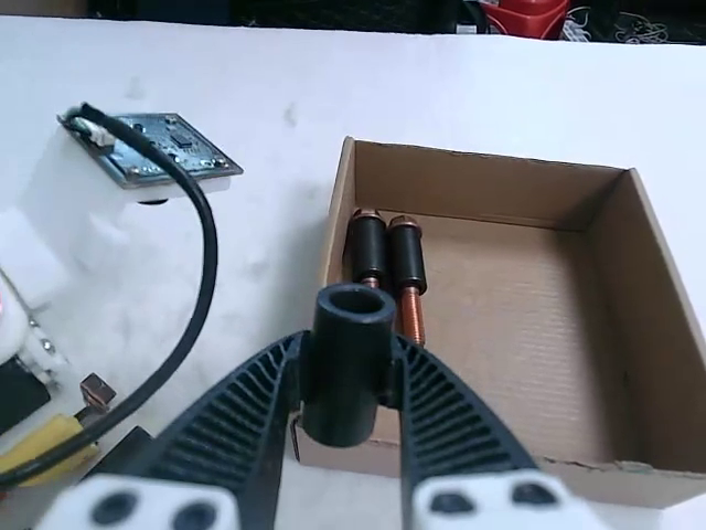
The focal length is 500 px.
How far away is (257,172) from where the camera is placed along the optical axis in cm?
31.6

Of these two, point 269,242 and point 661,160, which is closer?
point 269,242

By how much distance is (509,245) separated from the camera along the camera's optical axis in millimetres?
284

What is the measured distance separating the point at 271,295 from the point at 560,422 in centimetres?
15.1

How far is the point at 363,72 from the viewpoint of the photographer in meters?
0.393

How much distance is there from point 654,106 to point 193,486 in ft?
1.400

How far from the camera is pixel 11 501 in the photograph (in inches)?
7.59

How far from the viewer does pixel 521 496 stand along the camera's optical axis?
0.251ft

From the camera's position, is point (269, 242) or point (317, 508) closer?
point (317, 508)

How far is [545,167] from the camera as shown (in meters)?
0.258

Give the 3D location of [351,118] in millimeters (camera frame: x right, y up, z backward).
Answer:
(-9, 105, -355)

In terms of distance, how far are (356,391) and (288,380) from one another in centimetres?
1.7

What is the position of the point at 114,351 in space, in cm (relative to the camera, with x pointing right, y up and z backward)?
(-11.8, -4.1, -23.6)

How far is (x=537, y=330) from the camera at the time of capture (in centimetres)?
25.2

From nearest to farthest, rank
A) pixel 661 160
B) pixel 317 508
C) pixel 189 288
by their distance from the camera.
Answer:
pixel 317 508
pixel 189 288
pixel 661 160

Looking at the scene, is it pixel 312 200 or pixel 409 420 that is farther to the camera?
pixel 312 200

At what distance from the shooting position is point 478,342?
0.246m

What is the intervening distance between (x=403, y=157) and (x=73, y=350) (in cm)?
18.7

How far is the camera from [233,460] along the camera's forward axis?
0.280ft

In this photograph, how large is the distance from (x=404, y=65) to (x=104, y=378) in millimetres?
313

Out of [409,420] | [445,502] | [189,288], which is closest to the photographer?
[445,502]

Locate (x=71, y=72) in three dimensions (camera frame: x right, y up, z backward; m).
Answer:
(-0.223, 0.147, -0.380)

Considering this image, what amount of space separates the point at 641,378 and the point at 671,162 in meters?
0.189
